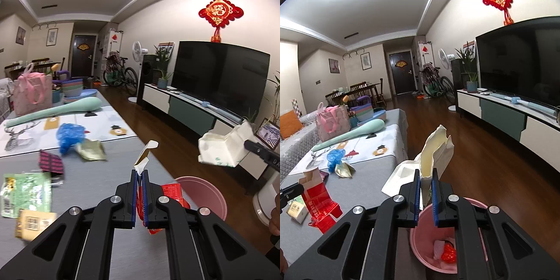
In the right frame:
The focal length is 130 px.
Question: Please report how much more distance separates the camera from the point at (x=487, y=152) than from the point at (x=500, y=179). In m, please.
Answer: Around 0.29 m

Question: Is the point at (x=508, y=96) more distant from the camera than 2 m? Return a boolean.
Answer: False

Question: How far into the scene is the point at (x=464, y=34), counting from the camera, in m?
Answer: Around 1.56 m

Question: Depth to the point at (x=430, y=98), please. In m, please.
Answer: Around 3.64 m

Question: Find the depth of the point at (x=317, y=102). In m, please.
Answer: Around 2.63 m

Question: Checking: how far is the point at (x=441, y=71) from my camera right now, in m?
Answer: Around 2.50 m

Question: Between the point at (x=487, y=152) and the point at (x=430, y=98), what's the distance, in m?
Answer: Around 2.92 m

